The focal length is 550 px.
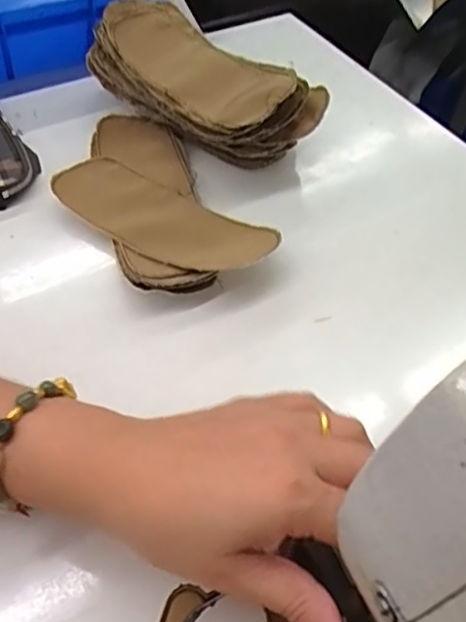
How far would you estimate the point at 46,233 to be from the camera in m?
0.427

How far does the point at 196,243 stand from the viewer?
1.366 feet

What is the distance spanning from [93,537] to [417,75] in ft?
4.102

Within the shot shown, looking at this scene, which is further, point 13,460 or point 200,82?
point 200,82

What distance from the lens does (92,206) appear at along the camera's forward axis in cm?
43.4

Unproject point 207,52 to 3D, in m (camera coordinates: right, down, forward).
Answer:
(-0.022, -0.222, 0.489)

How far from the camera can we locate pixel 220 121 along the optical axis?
43.8cm

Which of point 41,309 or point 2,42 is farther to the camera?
point 2,42

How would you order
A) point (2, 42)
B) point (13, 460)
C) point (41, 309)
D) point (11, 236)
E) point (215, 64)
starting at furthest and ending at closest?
1. point (2, 42)
2. point (215, 64)
3. point (11, 236)
4. point (41, 309)
5. point (13, 460)

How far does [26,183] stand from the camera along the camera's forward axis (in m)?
0.450

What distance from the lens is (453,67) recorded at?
124.3cm

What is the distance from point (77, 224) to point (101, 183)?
0.046m

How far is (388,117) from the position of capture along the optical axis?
55.4 centimetres

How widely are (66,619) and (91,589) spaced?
0.017 m

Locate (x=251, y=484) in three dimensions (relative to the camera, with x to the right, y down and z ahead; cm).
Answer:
(0.8, 7.0, 22.1)

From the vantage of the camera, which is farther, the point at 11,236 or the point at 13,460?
the point at 11,236

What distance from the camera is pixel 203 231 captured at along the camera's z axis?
1.398 ft

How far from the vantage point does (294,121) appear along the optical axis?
45.0cm

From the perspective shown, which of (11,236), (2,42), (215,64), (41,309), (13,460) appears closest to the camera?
(13,460)

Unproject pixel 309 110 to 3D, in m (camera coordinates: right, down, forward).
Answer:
(0.061, -0.160, 0.453)

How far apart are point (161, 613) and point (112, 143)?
367 mm

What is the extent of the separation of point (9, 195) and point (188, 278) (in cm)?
17.2

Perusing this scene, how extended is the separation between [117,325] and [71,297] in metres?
0.042
